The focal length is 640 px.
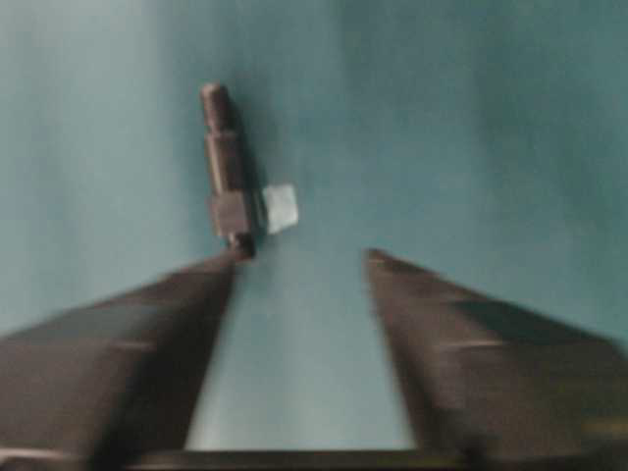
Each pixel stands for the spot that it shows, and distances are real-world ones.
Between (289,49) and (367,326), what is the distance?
114mm

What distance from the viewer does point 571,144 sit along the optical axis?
25.2 cm

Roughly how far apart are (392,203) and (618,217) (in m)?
0.09

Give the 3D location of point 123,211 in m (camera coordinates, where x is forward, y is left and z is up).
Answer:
(0.254, 0.074, 0.013)

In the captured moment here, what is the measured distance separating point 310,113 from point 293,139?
12mm

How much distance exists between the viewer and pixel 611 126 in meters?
0.25

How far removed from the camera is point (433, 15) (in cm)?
24.1

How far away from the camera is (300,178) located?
253 millimetres

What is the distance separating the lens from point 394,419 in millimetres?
269

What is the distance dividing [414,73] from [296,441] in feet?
0.52

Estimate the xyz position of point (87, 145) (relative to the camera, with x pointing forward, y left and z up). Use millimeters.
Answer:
(250, 87, 39)

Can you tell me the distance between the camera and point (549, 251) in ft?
0.85

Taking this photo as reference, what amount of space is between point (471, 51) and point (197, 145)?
0.367ft

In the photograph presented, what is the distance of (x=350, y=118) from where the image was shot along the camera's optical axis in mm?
249

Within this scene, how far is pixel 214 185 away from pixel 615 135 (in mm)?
159

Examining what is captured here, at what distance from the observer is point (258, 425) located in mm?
270

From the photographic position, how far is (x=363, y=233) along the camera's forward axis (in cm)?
25.7

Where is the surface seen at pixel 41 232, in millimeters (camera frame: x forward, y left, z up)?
(255, 107, 5)
